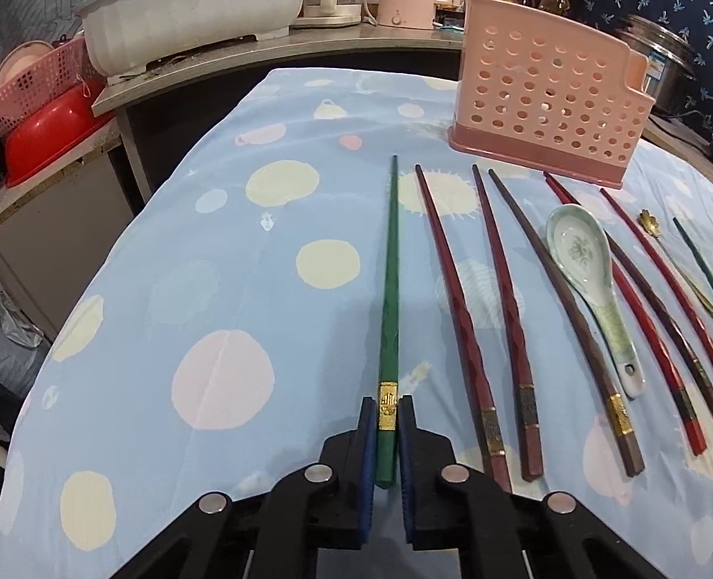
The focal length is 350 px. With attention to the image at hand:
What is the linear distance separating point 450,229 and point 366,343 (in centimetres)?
9.8

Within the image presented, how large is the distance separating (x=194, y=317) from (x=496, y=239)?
174mm

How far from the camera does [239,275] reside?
0.177m

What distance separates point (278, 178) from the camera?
240mm

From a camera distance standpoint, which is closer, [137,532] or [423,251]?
[137,532]

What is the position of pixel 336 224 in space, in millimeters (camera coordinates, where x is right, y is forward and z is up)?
(-12, 206, 39)

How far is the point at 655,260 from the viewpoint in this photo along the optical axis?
0.192 metres

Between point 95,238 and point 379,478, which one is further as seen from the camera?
point 95,238

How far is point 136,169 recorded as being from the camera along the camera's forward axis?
45.5 centimetres

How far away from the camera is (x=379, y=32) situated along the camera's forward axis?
0.553m

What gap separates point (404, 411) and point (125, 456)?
11.5 cm

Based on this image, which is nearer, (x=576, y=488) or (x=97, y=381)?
(x=576, y=488)

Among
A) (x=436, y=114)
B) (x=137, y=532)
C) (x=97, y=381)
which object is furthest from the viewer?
(x=436, y=114)

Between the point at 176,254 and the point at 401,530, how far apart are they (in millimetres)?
185

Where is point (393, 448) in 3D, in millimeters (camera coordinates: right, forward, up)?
(12, 108, -53)

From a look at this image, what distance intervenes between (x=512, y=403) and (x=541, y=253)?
105 mm

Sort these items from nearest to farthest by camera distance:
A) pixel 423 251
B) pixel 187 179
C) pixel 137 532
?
pixel 137 532 < pixel 423 251 < pixel 187 179

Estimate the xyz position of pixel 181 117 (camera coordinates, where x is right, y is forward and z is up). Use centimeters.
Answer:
(-28.6, 45.9, 28.0)

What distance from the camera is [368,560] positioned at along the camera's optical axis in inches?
3.46

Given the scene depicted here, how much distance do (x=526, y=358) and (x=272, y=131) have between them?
28.0cm

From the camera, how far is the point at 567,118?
0.769 feet

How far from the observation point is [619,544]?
36 millimetres

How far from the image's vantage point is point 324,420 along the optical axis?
125 mm
